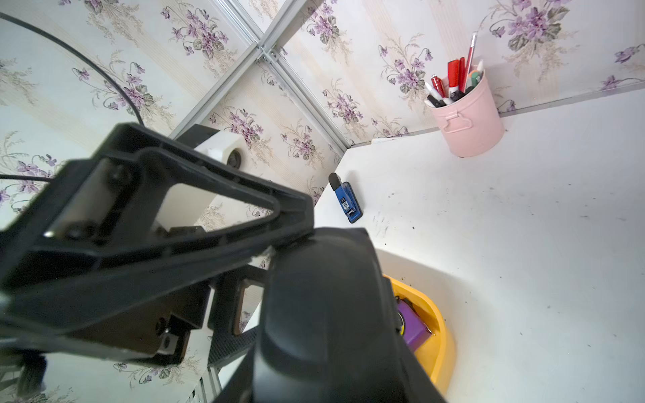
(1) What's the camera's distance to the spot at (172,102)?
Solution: From the lens, the spot at (172,102) is about 53.9 centimeters away.
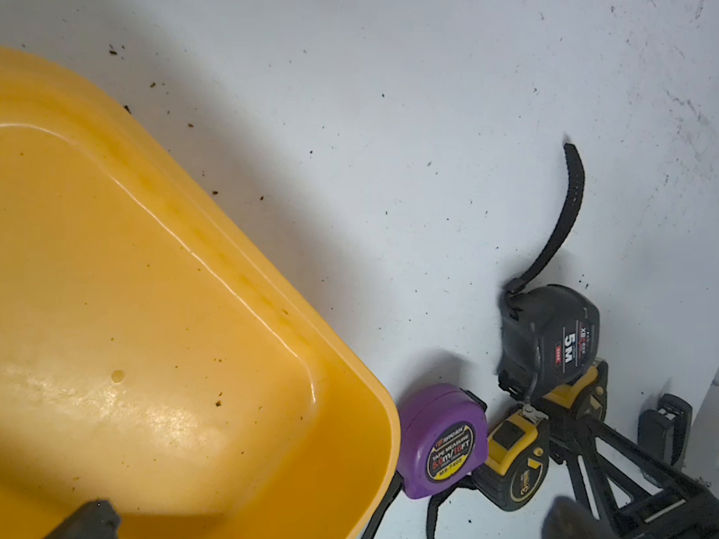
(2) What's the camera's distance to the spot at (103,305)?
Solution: From the lens, the spot at (103,305) is about 19.1 centimeters away.
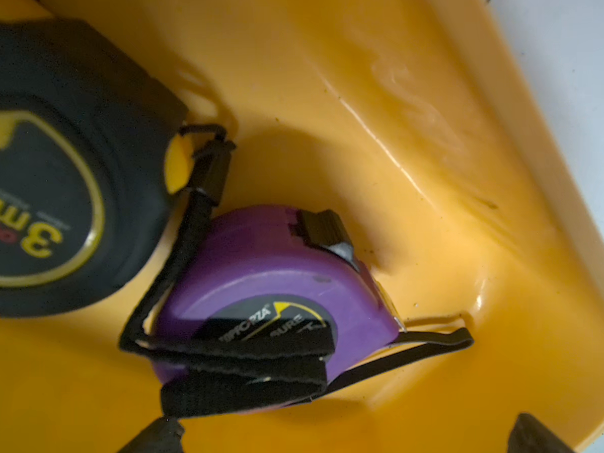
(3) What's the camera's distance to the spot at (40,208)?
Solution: From the lens, the spot at (40,208) is about 7.5 centimeters away.
